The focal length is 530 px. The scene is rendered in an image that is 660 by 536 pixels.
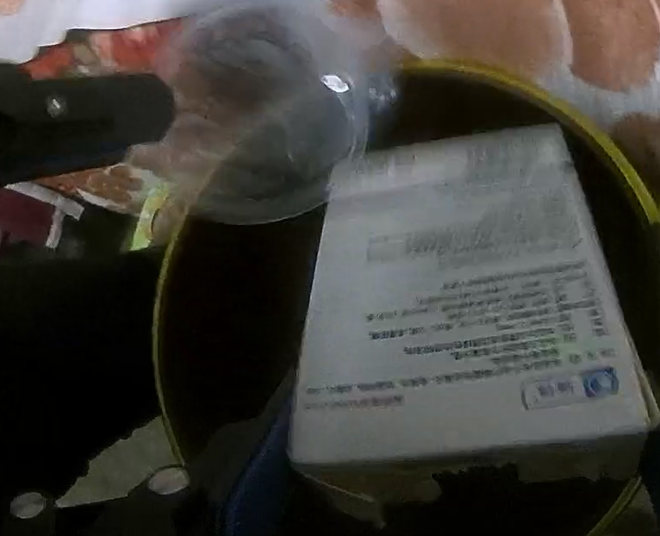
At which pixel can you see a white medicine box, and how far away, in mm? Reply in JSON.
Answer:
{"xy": [464, 304], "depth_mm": 110}

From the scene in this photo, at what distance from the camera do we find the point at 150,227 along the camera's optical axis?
66.0 centimetres

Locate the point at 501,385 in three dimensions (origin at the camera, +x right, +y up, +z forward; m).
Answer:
(0.032, -0.023, 0.096)

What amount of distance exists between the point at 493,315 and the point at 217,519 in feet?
0.221

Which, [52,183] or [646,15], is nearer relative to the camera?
[646,15]

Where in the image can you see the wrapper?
[266,132]

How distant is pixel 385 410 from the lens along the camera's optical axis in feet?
0.332

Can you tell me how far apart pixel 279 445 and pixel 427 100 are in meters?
0.190

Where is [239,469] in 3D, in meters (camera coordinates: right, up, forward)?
(-0.017, -0.034, 0.087)

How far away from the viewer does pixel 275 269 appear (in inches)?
12.74

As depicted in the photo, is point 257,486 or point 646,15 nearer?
point 257,486

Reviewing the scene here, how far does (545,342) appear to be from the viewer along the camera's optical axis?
9.8 centimetres

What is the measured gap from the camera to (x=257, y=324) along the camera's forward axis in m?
0.321

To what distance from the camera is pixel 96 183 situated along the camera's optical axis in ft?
2.377

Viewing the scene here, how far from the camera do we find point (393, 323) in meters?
0.114

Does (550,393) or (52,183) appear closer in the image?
(550,393)

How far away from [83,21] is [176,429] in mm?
255

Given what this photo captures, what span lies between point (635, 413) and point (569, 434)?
1.3cm

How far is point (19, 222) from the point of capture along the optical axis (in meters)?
0.758
